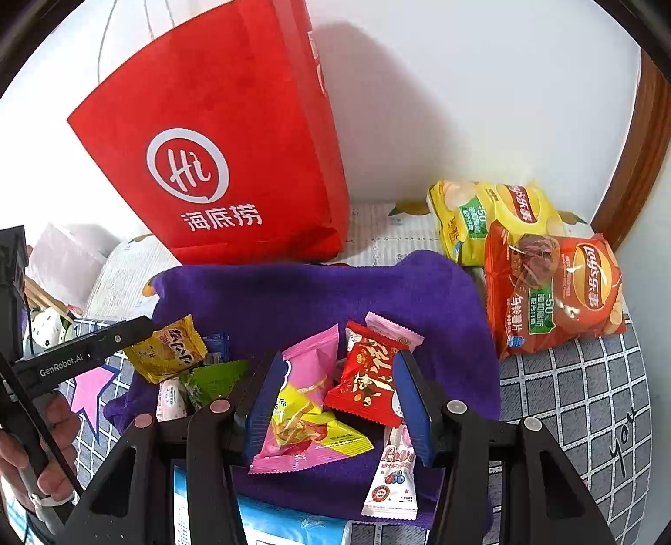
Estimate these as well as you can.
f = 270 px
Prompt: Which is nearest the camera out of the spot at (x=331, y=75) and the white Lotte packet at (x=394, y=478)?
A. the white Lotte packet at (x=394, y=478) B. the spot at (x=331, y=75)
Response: A

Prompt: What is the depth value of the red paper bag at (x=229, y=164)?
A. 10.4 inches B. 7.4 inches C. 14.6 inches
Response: B

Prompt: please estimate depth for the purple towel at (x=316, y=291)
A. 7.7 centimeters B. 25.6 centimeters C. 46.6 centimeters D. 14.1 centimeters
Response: B

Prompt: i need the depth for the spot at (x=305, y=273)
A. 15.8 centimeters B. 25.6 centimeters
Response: B

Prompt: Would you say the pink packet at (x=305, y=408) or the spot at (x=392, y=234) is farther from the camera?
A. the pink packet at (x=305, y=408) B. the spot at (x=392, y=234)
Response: B

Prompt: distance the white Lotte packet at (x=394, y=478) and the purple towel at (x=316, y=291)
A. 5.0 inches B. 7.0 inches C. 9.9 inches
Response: B

